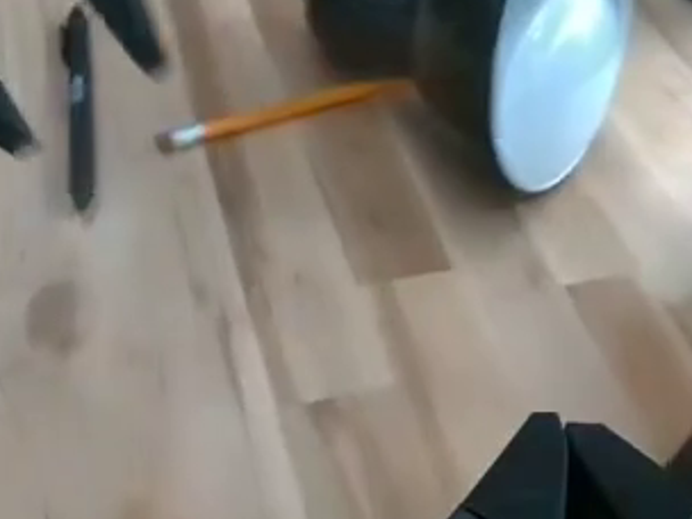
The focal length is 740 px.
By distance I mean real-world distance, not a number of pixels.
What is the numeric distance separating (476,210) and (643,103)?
0.16 meters

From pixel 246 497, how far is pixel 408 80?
235 mm

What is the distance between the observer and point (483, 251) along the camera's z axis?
12.96 inches

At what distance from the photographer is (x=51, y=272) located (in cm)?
30.2

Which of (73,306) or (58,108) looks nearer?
(73,306)

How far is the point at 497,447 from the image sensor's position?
0.26 metres

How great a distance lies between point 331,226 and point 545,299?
0.322 ft

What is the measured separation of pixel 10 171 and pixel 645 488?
1.042 feet

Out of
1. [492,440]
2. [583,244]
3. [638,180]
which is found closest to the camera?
[492,440]

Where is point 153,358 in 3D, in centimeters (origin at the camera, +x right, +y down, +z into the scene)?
(-6.6, 3.6, 27.8)

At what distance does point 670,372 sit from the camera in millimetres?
289

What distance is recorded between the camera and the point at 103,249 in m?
0.31

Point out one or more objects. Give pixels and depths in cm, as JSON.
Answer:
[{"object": "orange pencil", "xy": [278, 112], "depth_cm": 37.8}, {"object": "dark pen", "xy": [80, 103], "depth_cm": 36.5}]

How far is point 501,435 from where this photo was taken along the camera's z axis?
0.866ft

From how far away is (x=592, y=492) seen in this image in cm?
7.6

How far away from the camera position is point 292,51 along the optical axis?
0.42m

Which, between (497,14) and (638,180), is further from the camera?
(638,180)

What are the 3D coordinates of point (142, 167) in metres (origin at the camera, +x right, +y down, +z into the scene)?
(-0.085, -0.039, 0.346)
